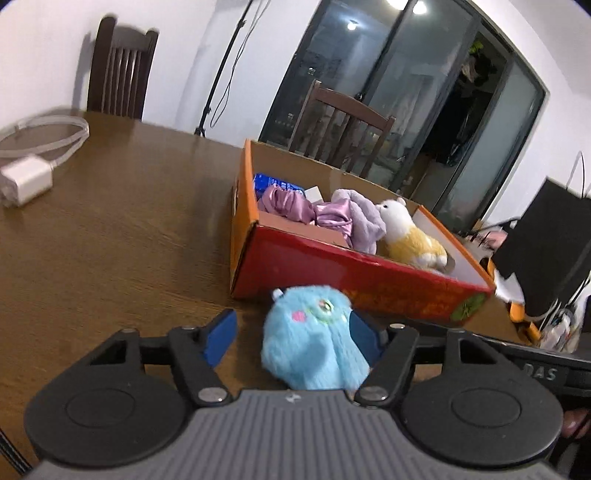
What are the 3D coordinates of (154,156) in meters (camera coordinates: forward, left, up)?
(0.367, 0.213, 0.139)

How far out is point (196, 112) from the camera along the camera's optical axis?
1582 millimetres

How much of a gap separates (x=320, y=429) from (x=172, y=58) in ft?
4.952

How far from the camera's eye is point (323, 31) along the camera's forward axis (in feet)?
4.798

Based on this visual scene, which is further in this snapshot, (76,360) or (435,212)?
(435,212)

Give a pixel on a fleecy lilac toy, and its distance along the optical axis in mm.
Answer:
[363,218], 330 mm

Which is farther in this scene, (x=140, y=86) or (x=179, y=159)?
(x=140, y=86)

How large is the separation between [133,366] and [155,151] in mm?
404

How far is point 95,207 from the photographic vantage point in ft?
0.739

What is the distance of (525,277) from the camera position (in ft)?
1.700

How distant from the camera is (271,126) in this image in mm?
1843

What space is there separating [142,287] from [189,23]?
1.458 m

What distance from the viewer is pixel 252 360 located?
176 millimetres

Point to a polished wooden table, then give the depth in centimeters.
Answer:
[122, 236], 21.5 centimeters

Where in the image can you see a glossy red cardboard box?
(355, 280)

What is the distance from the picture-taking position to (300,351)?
0.527ft

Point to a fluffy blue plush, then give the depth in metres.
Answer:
[313, 339], 0.168 metres

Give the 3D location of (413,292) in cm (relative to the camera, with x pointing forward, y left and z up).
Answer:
(24.6, -11.4, -4.3)

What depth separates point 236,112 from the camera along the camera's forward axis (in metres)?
1.627

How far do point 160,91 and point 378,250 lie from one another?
4.385ft

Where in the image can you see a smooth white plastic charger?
[24, 181]

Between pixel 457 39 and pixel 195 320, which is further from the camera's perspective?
pixel 457 39
